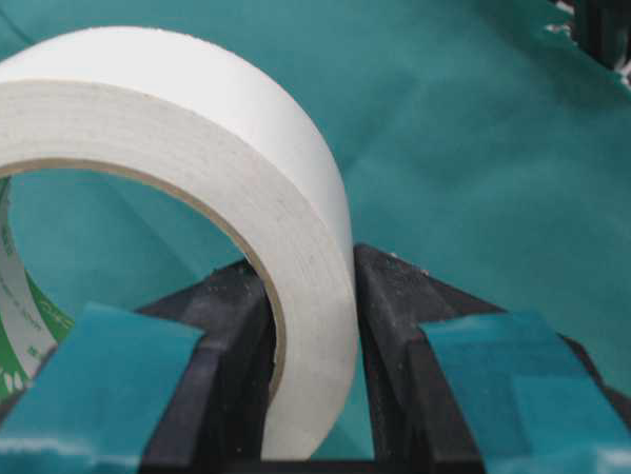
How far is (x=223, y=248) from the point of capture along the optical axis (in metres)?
0.394

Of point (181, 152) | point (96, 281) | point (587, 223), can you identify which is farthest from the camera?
point (96, 281)

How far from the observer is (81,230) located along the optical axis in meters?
0.430

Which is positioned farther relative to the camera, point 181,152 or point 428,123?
point 428,123

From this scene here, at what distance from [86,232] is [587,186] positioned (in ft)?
0.976

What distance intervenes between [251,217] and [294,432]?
5.1 centimetres

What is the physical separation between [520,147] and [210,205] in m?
0.257

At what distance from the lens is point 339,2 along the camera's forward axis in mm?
384

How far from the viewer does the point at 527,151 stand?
0.336m

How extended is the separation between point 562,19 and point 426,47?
69mm

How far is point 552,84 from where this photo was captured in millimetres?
340

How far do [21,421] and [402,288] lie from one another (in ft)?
0.206

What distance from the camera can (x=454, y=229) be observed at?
347mm

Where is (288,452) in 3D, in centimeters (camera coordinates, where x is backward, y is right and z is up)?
(-14.2, -0.6, -4.6)

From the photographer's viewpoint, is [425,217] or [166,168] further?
[425,217]

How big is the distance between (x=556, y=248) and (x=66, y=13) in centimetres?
34.7

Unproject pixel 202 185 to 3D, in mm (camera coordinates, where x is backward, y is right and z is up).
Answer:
(-112, -19, 9)

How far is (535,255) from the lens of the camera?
329mm

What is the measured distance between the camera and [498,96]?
346 millimetres

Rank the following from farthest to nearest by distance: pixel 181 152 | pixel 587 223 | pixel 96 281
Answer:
1. pixel 96 281
2. pixel 587 223
3. pixel 181 152

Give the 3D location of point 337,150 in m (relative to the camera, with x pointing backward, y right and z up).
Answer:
(-0.375, 0.012, 0.049)

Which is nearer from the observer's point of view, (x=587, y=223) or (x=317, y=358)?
(x=317, y=358)

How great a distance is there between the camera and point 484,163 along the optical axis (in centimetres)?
34.3
